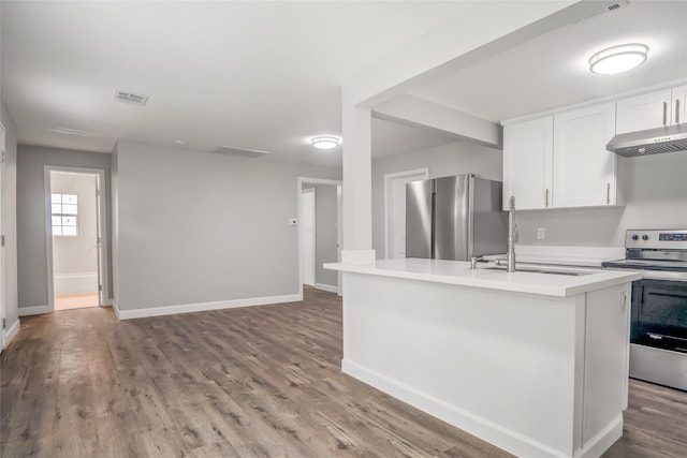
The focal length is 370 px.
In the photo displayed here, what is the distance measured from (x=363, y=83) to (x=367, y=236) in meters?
1.16

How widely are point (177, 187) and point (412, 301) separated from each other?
165 inches

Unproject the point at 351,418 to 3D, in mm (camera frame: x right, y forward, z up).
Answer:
(48, 2238, -1143)

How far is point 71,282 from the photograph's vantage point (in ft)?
22.8

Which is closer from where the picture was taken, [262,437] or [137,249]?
[262,437]

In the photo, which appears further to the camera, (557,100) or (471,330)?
(557,100)

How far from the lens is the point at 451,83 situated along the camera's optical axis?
299 centimetres

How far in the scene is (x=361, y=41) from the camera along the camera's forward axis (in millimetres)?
2342

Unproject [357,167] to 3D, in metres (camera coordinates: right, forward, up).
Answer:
(0.11, 2.91, 0.48)

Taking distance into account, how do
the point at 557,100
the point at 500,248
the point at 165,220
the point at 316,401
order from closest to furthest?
1. the point at 316,401
2. the point at 557,100
3. the point at 500,248
4. the point at 165,220

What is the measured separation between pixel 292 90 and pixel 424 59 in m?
1.27

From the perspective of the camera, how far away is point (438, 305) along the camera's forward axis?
88.8 inches

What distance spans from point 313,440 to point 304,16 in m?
2.33

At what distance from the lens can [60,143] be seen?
16.7ft

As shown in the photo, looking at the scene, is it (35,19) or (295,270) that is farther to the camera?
(295,270)

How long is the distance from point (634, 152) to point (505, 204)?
4.01ft

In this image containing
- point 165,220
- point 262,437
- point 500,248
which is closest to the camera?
point 262,437

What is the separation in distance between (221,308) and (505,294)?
15.1 feet

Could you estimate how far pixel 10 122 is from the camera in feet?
12.4

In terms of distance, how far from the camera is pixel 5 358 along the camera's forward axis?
3.34 m

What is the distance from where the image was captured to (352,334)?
2.94 m

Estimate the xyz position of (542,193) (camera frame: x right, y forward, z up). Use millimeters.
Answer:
(1986, 3711, 353)

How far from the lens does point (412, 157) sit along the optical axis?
5.65 meters
